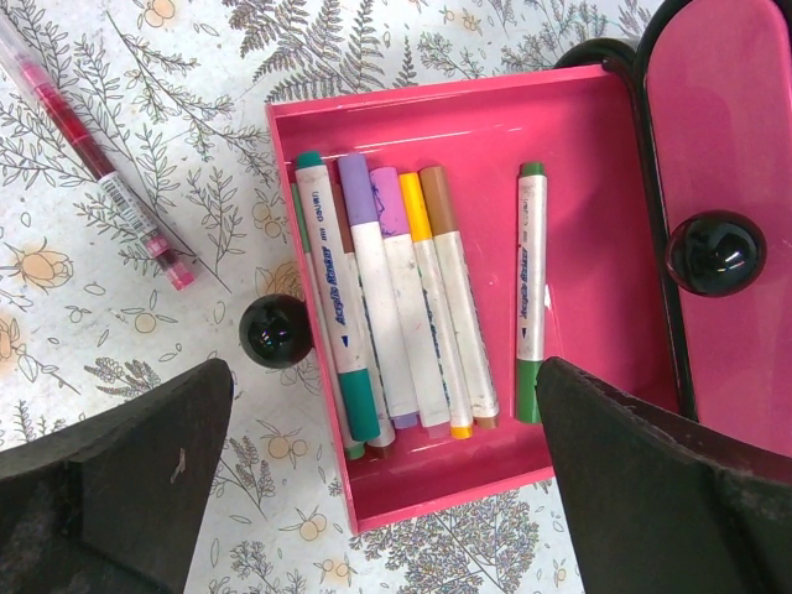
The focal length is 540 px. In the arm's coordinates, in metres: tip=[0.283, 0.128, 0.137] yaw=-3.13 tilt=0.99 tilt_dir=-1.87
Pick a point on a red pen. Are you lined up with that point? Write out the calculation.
Red pen: at (40, 87)
Going straight down, the gripper lands at: (321, 358)
Gap right in the picture ≈ -0.102 m
Gap up in the picture ≈ 0.112 m
Picture right, in the arm's axes = (cos(yaw), sin(yaw)) = (cos(-3.13), sin(-3.13)) = (-1.000, -0.012)
Picture up, in the arm's axes = (-sin(yaw), cos(yaw)) = (0.012, -1.000)
Move = gap right * picture right + gap up * picture up = -0.102 * (-1.000, -0.012) + 0.112 * (0.012, -1.000) = (0.103, -0.111) m
Goal = tip + move = (0.283, 0.128) + (0.103, -0.111) = (0.386, 0.017) m
Distance to move = sqrt(0.103^2 + (-0.111)^2) = 0.151 m
Lined up (within 0.02 m)? 0.151 >= 0.02, so no
